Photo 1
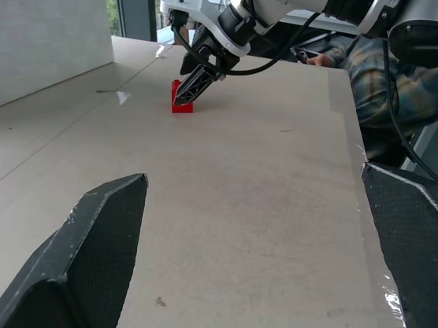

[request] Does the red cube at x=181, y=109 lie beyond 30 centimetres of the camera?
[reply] yep
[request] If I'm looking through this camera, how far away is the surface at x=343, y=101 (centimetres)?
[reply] 51.7 centimetres
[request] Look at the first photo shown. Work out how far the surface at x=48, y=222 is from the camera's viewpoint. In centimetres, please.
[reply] 27.8 centimetres
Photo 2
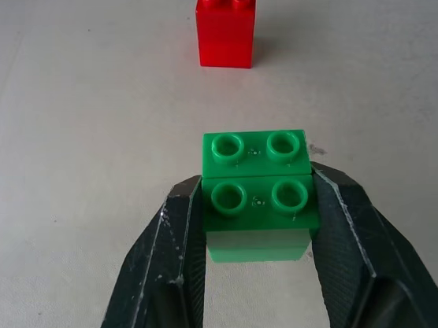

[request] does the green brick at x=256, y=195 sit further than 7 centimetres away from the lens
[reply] yep
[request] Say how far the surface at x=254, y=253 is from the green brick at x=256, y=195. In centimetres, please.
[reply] 2.5 centimetres
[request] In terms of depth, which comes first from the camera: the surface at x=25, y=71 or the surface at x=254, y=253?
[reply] the surface at x=254, y=253
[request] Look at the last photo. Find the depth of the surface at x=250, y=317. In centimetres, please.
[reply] 10.9 centimetres
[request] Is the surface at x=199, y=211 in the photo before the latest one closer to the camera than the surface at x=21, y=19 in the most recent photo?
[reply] nope
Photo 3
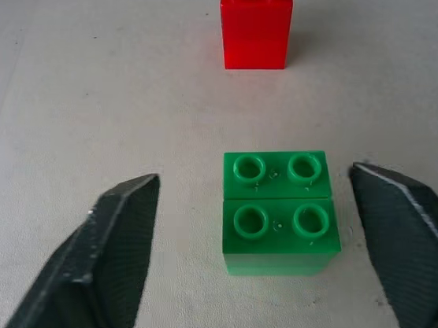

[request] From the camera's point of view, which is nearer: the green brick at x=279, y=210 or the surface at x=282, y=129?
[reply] the green brick at x=279, y=210
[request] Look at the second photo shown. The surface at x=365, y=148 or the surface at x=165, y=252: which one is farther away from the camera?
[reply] the surface at x=365, y=148
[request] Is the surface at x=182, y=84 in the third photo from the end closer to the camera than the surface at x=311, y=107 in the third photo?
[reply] nope
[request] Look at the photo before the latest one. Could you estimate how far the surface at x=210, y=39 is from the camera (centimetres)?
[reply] 17.0 centimetres
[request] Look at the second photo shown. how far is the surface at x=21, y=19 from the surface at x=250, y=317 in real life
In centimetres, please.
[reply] 22.6 centimetres
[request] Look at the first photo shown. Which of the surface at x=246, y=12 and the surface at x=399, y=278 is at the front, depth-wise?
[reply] the surface at x=399, y=278
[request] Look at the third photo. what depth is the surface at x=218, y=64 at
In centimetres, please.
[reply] 15.7 centimetres
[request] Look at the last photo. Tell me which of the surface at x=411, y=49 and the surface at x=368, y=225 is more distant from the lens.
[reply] the surface at x=411, y=49
